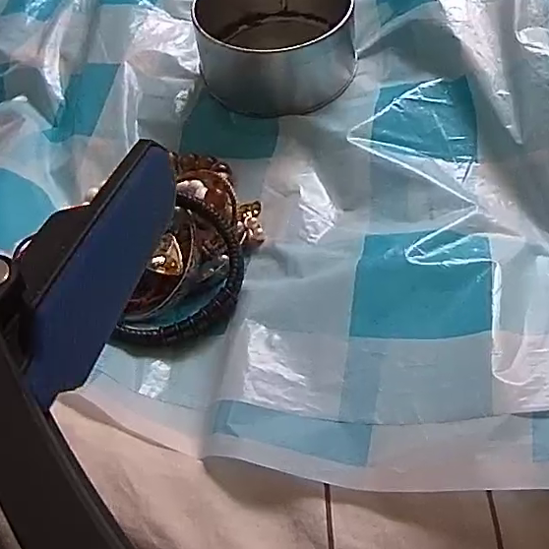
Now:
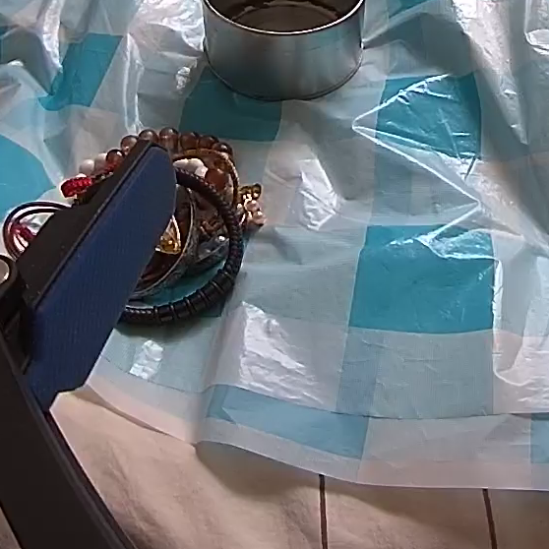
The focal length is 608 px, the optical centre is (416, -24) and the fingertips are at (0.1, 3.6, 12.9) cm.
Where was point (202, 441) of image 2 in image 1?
[209, 456]
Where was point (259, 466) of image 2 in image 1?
[265, 478]
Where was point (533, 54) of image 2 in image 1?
[525, 53]
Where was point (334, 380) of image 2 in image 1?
[336, 390]
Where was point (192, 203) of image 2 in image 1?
[192, 224]
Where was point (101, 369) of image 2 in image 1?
[107, 385]
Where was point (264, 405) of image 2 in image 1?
[268, 418]
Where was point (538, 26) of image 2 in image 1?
[529, 23]
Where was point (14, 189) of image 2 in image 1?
[22, 221]
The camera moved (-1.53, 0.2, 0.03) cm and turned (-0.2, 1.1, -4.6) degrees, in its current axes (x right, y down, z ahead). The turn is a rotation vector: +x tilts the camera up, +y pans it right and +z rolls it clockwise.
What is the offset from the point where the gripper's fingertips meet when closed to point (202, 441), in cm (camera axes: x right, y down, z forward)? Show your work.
In image 1: (209, 456)
Lens distortion: too large to triangulate
Depth: about 15.0 cm
Right of the camera: about -7.2 cm
Down from the camera: about 15.6 cm
From the fingertips = (right, down, depth) - fingertips = (-7.2, 15.6, 15.0) - (0.1, 3.6, 12.9) = (-7.3, 12.0, 2.1) cm
Would the fingertips close on that exact spot? no
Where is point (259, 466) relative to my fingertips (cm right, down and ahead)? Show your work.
In image 1: (265, 478)
Lens distortion: too large to triangulate
Depth: about 14.9 cm
Right of the camera: about -5.3 cm
Down from the camera: about 16.5 cm
From the fingertips = (right, down, depth) - fingertips = (-5.3, 16.5, 14.9) - (0.1, 3.6, 12.9) = (-5.4, 12.9, 2.0) cm
Would the fingertips close on that exact spot? no
